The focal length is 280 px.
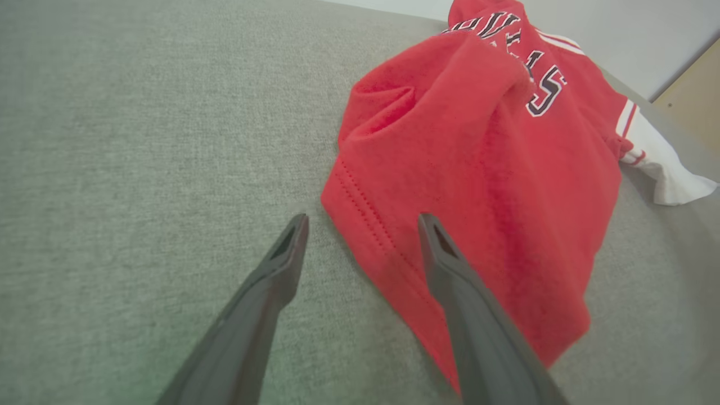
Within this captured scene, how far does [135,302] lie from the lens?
0.09 metres

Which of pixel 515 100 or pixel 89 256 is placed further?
pixel 515 100

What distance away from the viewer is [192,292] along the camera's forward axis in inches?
3.98

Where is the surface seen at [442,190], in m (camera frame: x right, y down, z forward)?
(0.037, -0.011, 0.125)

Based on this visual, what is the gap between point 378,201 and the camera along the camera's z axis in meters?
0.12

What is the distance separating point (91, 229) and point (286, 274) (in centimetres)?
8.6

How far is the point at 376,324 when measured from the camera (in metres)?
0.11

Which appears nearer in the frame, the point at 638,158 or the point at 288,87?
the point at 288,87

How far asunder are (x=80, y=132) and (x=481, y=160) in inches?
7.71

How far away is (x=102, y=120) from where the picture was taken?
0.13 meters

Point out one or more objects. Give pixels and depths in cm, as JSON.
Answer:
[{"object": "jersey", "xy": [478, 169], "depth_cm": 13.8}]

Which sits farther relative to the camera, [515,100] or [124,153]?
[515,100]

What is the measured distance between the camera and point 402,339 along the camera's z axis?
114 mm

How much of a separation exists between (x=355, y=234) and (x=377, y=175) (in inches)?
1.12

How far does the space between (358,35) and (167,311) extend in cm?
27.3

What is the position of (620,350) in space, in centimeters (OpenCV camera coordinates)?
(14.2, 7.5, 14.4)

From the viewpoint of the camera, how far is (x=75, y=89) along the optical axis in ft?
0.44

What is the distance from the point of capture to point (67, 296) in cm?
8.9
